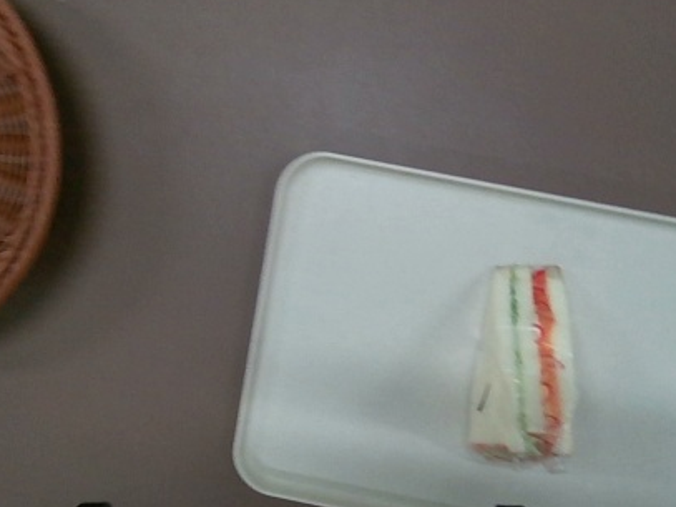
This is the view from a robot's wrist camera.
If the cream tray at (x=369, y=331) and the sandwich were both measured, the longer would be the cream tray.
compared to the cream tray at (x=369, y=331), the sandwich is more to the right in this shot.
